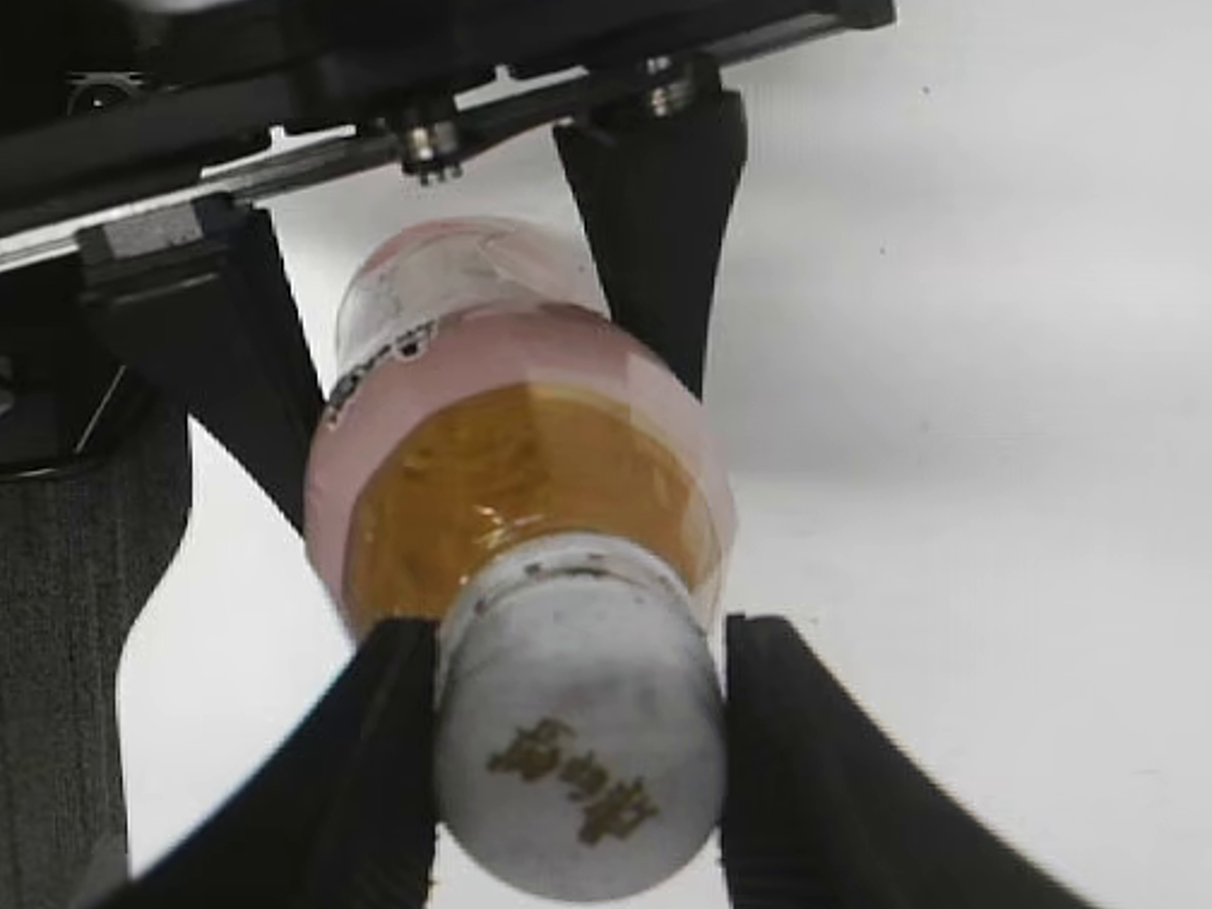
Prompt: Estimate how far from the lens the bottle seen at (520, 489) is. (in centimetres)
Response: 13.9 cm

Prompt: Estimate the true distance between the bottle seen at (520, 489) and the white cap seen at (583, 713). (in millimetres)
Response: 38 mm

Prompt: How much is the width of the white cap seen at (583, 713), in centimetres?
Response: 2.6 cm

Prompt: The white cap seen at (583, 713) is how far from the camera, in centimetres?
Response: 10.7 cm

